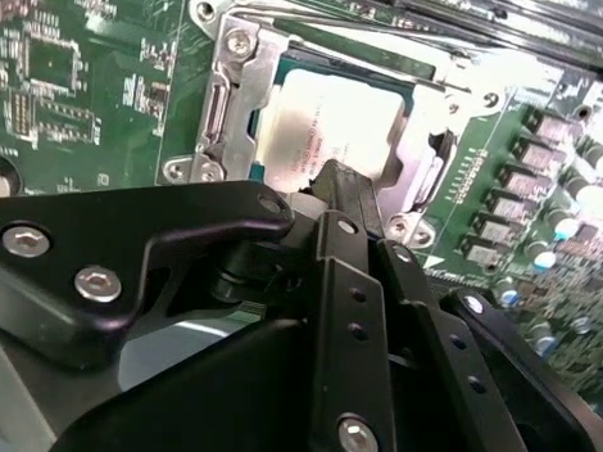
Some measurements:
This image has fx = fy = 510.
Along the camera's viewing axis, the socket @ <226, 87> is 16.1 cm out.
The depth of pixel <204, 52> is 16.0 cm.
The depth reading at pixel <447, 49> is 15.6 cm.
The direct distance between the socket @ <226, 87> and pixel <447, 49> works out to 6.9 cm.
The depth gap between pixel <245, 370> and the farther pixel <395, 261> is 4.4 cm.
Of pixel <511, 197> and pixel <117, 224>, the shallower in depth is pixel <117, 224>.
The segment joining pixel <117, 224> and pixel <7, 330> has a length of 2.3 cm.
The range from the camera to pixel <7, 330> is 6.9 cm.
